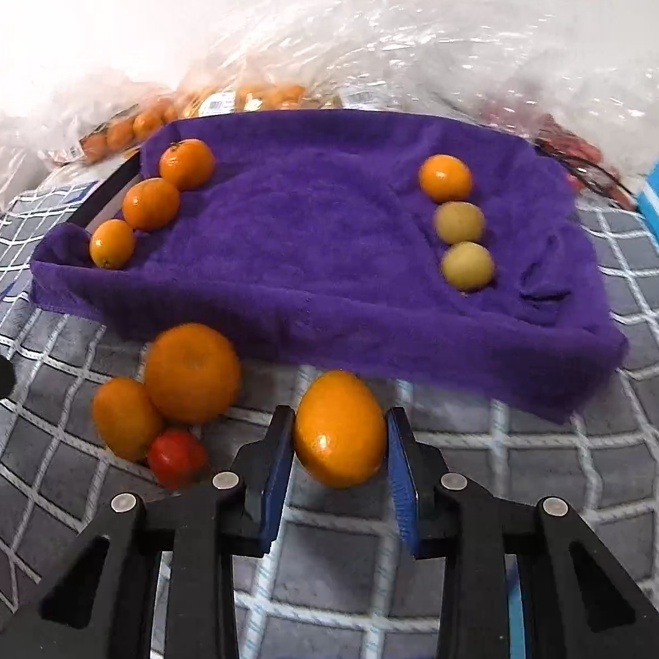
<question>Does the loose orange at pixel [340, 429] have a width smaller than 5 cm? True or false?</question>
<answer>True</answer>
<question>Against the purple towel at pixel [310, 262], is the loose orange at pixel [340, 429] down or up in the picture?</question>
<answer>down</answer>
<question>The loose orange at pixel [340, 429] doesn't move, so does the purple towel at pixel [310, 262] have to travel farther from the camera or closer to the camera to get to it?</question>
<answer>closer</answer>
